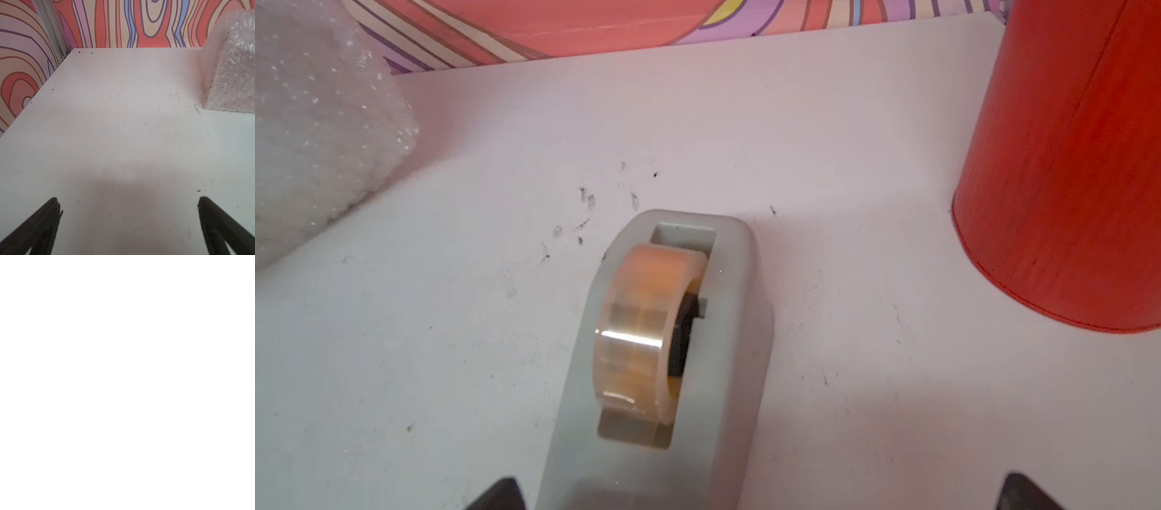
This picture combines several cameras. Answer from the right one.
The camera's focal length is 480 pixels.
- my fingertips and the tape dispenser located at <665, 431>: how far apart? No need to be exact. Don't use digits.
- two inches
